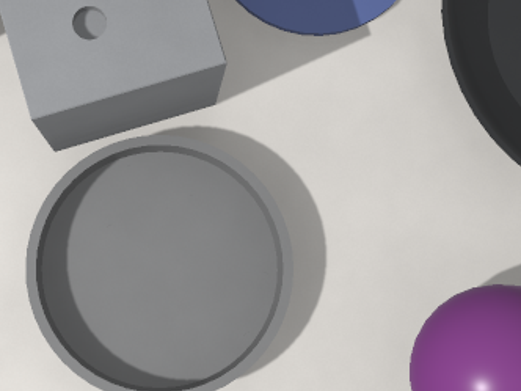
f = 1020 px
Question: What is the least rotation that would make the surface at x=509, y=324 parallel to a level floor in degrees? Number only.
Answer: 37

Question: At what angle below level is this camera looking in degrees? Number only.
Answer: 82

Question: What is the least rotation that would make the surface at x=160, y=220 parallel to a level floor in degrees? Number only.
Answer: 0

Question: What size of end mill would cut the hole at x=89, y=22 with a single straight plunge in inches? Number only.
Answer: 0.5

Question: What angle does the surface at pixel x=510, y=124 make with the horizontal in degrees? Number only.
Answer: 37

